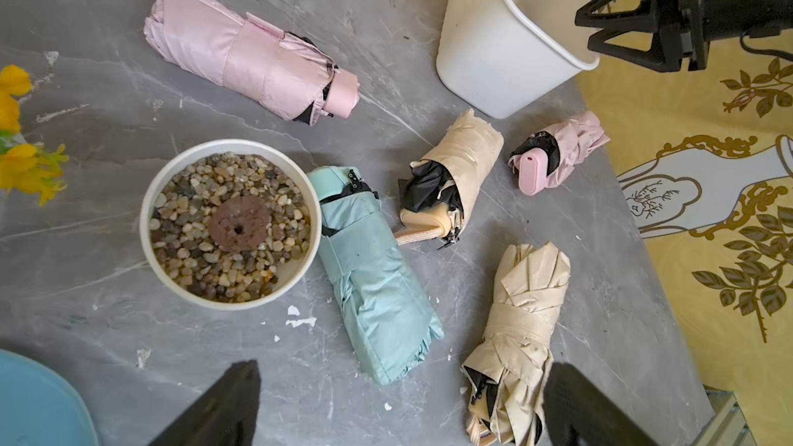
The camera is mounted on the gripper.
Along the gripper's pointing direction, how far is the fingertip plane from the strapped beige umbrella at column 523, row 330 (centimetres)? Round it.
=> Roughly 16 centimetres
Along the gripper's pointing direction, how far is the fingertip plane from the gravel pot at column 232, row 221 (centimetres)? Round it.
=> Roughly 10 centimetres
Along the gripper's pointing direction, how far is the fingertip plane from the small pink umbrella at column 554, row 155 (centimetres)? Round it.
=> Roughly 33 centimetres
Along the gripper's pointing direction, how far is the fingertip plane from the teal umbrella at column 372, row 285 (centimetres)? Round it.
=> Roughly 14 centimetres
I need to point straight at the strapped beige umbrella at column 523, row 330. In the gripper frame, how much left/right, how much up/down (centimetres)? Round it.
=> Right 12 centimetres, then down 16 centimetres
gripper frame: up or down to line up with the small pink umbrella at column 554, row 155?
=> Down
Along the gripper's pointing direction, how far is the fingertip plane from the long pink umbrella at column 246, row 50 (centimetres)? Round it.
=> Roughly 23 centimetres
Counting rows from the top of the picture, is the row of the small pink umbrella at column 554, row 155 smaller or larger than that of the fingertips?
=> Smaller
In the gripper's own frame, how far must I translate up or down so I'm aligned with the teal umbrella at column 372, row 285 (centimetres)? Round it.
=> Down 9 centimetres
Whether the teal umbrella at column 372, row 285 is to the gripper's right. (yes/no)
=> No
